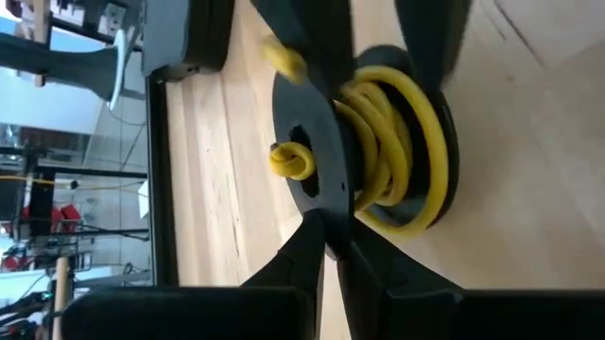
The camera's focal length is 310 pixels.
* **camera proximity pixel (336, 119) vs pixel (300, 186):** pixel (336, 119)
* **camera proximity pixel (221, 304) vs pixel (415, 266):** pixel (221, 304)
* **camera proximity pixel (383, 248) vs pixel (347, 101):** pixel (383, 248)
* **depth of pixel (400, 178):** 4.1 inches
* **true distance pixel (415, 266) to pixel (383, 248):** 0.4 inches
